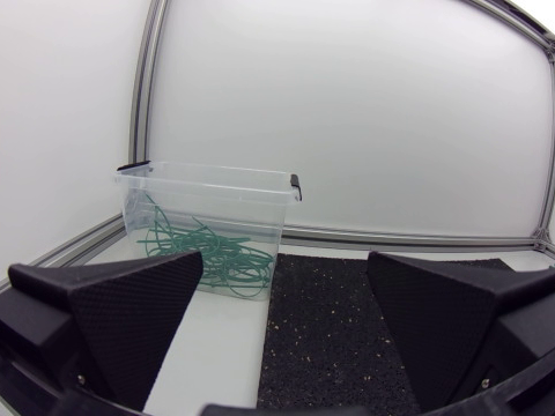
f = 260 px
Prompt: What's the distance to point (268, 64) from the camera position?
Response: 54.5 centimeters

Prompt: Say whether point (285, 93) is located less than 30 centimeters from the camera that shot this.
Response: No

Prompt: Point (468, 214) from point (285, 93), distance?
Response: 62.3 centimeters

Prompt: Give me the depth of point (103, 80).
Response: 40.2 centimeters

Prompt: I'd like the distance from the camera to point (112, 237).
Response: 47.8 centimeters

